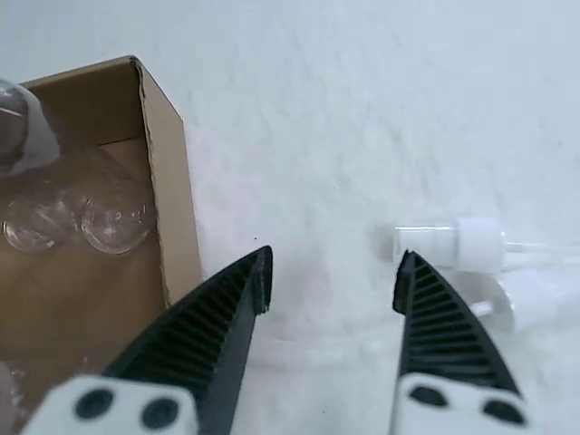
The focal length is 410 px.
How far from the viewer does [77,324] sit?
19.4 centimetres

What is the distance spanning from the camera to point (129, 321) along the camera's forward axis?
0.630 feet

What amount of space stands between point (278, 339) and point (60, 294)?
0.362ft

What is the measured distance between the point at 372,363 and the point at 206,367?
10.5cm

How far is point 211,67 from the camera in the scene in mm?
243

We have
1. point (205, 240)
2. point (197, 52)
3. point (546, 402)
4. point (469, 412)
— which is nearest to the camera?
point (469, 412)

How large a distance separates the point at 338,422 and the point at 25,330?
153 mm

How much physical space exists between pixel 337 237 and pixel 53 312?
14.1 centimetres

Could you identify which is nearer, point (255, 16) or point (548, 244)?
point (548, 244)

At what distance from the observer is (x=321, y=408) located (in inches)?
6.74

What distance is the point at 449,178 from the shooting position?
20.1 centimetres

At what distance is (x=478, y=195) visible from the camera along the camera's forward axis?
19.6 cm

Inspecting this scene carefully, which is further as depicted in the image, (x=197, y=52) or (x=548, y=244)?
(x=197, y=52)

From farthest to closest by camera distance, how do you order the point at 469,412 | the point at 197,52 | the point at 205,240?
the point at 197,52 > the point at 205,240 > the point at 469,412

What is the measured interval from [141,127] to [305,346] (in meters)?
0.14

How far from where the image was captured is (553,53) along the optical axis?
22.0cm

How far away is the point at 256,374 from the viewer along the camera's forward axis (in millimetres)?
179

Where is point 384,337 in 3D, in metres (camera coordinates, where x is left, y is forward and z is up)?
(-0.037, 0.178, -0.052)

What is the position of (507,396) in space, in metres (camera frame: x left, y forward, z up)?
(-0.038, 0.076, -0.033)

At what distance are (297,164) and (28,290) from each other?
0.15 meters

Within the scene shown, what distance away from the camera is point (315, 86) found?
0.23 meters

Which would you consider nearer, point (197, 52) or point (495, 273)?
point (495, 273)

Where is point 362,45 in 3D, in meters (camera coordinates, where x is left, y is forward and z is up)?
(-0.036, 0.236, 0.099)
